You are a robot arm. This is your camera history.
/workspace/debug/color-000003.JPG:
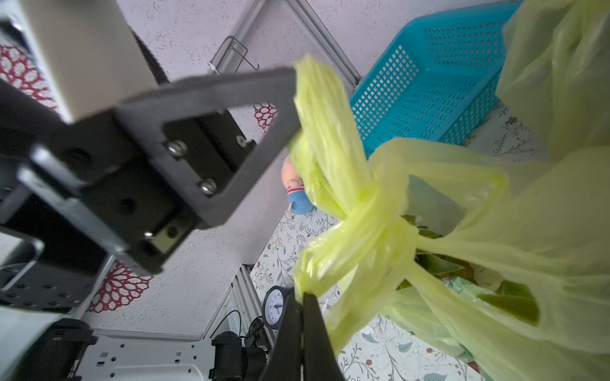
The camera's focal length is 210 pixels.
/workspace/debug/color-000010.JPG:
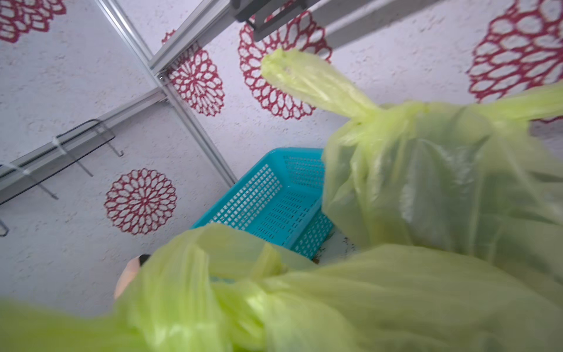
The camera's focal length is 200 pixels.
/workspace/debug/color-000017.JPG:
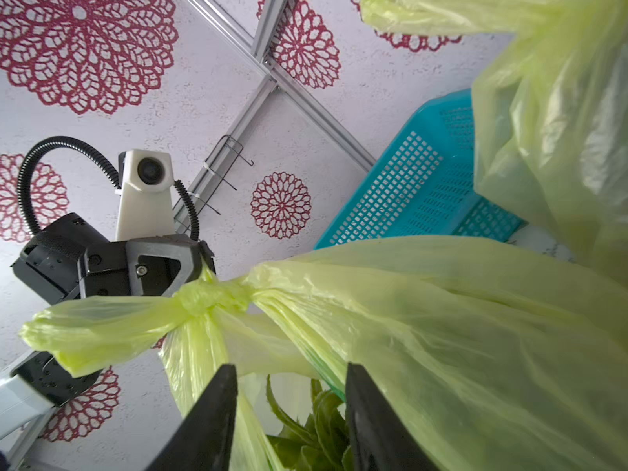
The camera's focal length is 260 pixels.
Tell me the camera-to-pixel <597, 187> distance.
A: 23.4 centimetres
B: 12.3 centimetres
B: 12.3 centimetres
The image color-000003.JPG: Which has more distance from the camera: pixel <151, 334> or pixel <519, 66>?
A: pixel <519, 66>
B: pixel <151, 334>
B: pixel <151, 334>
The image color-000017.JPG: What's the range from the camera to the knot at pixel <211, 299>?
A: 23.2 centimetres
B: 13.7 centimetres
B: 13.7 centimetres
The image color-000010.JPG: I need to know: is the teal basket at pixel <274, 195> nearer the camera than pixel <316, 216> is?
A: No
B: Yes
A: No
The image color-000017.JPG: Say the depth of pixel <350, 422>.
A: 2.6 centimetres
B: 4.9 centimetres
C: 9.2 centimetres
C: 9.2 centimetres
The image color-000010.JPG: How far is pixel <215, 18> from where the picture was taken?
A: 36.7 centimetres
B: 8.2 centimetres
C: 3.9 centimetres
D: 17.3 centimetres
A: 36.7 centimetres
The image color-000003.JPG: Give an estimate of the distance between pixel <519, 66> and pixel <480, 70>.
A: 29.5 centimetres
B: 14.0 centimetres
A: 29.5 centimetres
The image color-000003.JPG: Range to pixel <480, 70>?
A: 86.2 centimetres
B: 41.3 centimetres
B: 41.3 centimetres
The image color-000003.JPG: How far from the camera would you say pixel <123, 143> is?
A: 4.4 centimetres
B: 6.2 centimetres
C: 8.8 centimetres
C: 8.8 centimetres
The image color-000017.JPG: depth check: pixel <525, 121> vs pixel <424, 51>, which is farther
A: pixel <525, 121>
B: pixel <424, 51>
B: pixel <424, 51>
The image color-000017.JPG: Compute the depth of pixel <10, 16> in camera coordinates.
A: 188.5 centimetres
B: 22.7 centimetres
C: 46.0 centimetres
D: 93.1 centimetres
C: 46.0 centimetres
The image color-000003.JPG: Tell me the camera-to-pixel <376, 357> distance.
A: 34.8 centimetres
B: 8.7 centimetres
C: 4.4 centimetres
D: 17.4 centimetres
A: 34.8 centimetres
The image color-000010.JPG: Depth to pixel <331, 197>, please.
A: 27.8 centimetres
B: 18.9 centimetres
B: 18.9 centimetres
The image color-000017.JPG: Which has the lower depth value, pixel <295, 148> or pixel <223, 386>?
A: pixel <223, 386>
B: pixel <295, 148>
A: pixel <223, 386>
